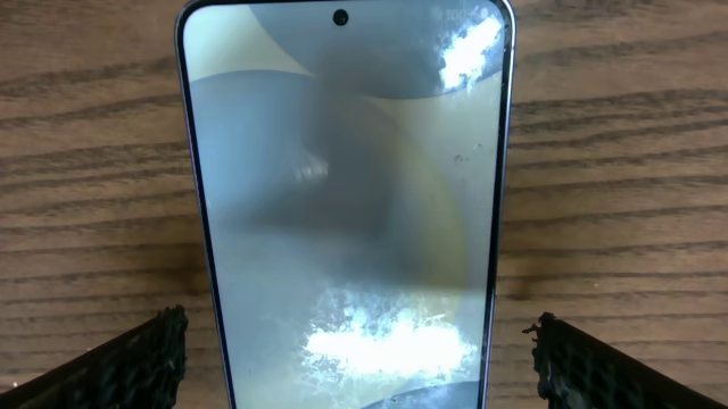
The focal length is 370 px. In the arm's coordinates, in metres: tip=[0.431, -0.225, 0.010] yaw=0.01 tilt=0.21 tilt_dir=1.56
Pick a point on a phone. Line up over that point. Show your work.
Phone: pixel (347, 92)
Going straight down, the gripper lands at: (361, 319)
Offset right in the picture ≈ -0.004 m
Offset up in the picture ≈ 0.060 m
Picture right, in the arm's axes = (cos(yaw), sin(yaw)) = (cos(0.01), sin(0.01)) = (1.000, 0.010)
Picture up, in the arm's axes = (-sin(yaw), cos(yaw)) = (-0.010, 1.000)
Move = offset right × picture right + offset up × picture up = -0.004 × (1.000, 0.010) + 0.060 × (-0.010, 1.000) = (-0.005, 0.060) m
Goal = tip + move = (0.431, -0.225) + (-0.005, 0.060) = (0.426, -0.165) m
Length of the move = √((-0.005)² + 0.060²) = 0.060 m
Lined up to begin with (within 0.02 m)? 0.060 ≥ 0.02, so no
